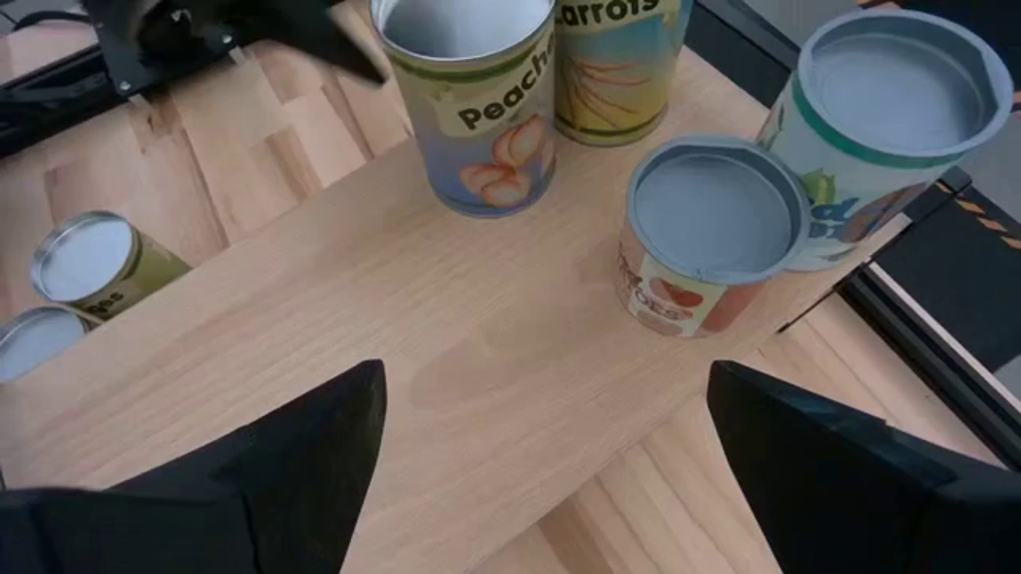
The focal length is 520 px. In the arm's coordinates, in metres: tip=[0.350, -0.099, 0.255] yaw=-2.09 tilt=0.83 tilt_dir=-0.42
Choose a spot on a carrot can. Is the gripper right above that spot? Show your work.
Carrot can: at (616, 64)
Where the gripper would land: (561, 462)
Gap right in the picture ≈ 0.033 m
Gap up in the picture ≈ 0.160 m
Picture right, in the arm's axes = (cos(yaw), sin(yaw)) = (cos(-2.09), sin(-2.09)) = (-0.496, -0.868)
Picture up, in the arm's axes = (-sin(yaw), cos(yaw)) = (0.868, -0.496)
Move = gap right · picture right + gap up · picture up = 0.033 · (-0.496, -0.868) + 0.160 · (0.868, -0.496) = (0.123, -0.108) m
Target = tip + move = (0.350, -0.099) + (0.123, -0.108) = (0.473, -0.207) m
Length of the move = √(0.123² + (-0.108)²) = 0.164 m
Lined up (within 0.02 m)? 0.164 ≥ 0.02, so no
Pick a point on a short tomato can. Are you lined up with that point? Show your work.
Short tomato can: at (702, 239)
Where the gripper would land: (561, 462)
Gap right in the picture ≈ 0.057 m
Gap up in the picture ≈ 0.072 m
Picture right, in the arm's axes = (cos(yaw), sin(yaw)) = (cos(-2.09), sin(-2.09)) = (-0.496, -0.868)
Picture up, in the arm's axes = (-sin(yaw), cos(yaw)) = (0.868, -0.496)
Move = gap right · picture right + gap up · picture up = 0.057 · (-0.496, -0.868) + 0.072 · (0.868, -0.496) = (0.034, -0.085) m
Target = tip + move = (0.350, -0.099) + (0.034, -0.085) = (0.384, -0.184) m
Length of the move = √(0.034² + (-0.085)²) = 0.092 m
Lined up (within 0.02 m)? 0.092 ≥ 0.02, so no
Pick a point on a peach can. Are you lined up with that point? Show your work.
Peach can: at (471, 106)
Where the gripper would land: (561, 462)
Gap right in the picture ≈ -0.026 m
Gap up in the picture ≈ 0.114 m
Picture right, in the arm's axes = (cos(yaw), sin(yaw)) = (cos(-2.09), sin(-2.09)) = (-0.496, -0.868)
Picture up, in the arm's axes = (-sin(yaw), cos(yaw)) = (0.868, -0.496)
Move = gap right · picture right + gap up · picture up = -0.026 · (-0.496, -0.868) + 0.114 · (0.868, -0.496) = (0.112, -0.034) m
Target = tip + move = (0.350, -0.099) + (0.112, -0.034) = (0.462, -0.133) m
Length of the move = √(0.112² + (-0.034)²) = 0.117 m
Lined up (within 0.02 m)? 0.117 ≥ 0.02, so no
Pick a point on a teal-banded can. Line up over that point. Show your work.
Teal-banded can: at (878, 128)
Where the gripper would land: (561, 462)
Gap right in the picture ≈ 0.113 m
Gap up in the picture ≈ 0.096 m
Picture right, in the arm's axes = (cos(yaw), sin(yaw)) = (cos(-2.09), sin(-2.09)) = (-0.496, -0.868)
Picture up, in the arm's axes = (-sin(yaw), cos(yaw)) = (0.868, -0.496)
Move = gap right · picture right + gap up · picture up = 0.113 · (-0.496, -0.868) + 0.096 · (0.868, -0.496) = (0.027, -0.146) m
Target = tip + move = (0.350, -0.099) + (0.027, -0.146) = (0.377, -0.245) m
Length of the move = √(0.027² + (-0.146)²) = 0.148 m
Lined up already (within 0.02 m)? 0.148 ≥ 0.02, so no
